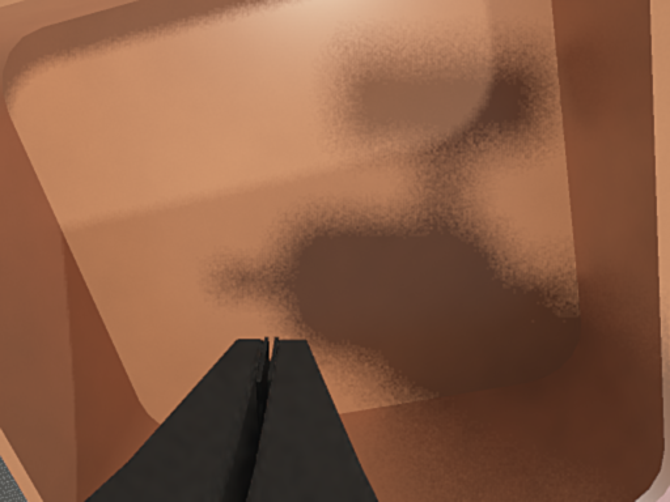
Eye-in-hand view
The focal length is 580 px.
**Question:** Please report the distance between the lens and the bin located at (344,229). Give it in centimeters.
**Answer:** 24 centimetres.

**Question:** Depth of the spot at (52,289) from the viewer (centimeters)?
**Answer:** 24 centimetres.

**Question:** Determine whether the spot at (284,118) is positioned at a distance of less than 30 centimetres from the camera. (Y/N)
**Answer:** Y.

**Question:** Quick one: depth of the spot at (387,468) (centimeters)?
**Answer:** 24 centimetres.

